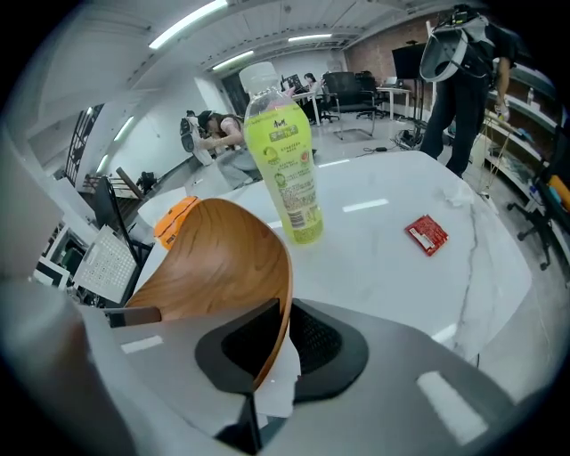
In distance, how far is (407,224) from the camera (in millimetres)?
177

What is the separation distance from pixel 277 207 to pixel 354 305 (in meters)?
0.15

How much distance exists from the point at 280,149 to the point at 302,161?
24 mm

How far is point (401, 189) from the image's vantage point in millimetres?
225

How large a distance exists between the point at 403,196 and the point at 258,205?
316mm

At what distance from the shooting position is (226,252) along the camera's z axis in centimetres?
16.8

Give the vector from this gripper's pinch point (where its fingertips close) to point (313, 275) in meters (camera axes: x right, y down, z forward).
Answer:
(0.045, 0.007, 0.073)

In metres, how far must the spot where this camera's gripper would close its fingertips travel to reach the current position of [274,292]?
0.03

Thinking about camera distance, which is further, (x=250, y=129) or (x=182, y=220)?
(x=182, y=220)

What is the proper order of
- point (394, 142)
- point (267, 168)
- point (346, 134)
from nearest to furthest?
point (267, 168) → point (394, 142) → point (346, 134)

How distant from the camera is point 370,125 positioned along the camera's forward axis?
186.3 cm

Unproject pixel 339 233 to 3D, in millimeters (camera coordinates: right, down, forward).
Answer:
(87, 2, 208)

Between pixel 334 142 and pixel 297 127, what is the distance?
78.93 inches

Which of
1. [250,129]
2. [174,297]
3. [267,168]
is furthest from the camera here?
[174,297]

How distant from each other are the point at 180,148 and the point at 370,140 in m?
4.76

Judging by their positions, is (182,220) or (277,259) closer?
(277,259)

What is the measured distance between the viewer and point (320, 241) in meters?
0.21

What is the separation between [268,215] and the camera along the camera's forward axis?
0.28 m

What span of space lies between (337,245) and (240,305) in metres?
0.16

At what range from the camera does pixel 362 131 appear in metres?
1.69

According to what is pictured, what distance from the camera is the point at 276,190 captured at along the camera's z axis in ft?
0.46

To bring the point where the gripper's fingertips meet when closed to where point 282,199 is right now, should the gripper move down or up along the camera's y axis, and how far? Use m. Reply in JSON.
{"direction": "up", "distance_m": 0.090}

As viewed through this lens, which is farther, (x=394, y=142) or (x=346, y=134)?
(x=346, y=134)

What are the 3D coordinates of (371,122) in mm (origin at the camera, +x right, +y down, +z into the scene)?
(1727, -2208, 1974)

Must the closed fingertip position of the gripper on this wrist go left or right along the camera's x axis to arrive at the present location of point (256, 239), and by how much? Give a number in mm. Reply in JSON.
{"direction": "left", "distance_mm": 26}

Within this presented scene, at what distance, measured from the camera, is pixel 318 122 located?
2369 mm

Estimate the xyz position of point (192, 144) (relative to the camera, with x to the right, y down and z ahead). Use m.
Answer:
(-2.290, -2.171, 2.589)
